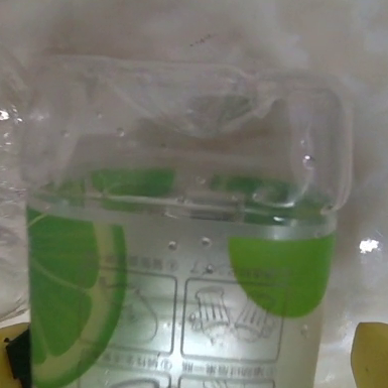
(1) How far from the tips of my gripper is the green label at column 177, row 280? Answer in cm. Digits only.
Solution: 4.2
